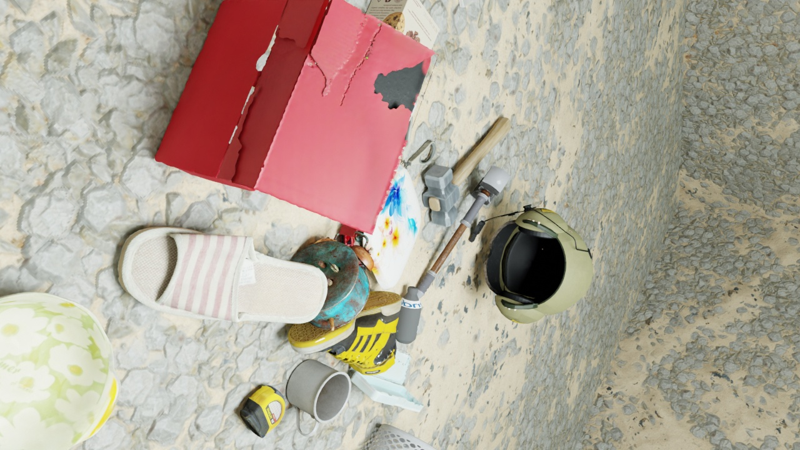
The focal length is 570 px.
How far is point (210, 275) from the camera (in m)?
0.67
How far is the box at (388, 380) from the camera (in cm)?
109.1
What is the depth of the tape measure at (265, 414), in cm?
85.5
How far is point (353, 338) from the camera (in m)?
0.90
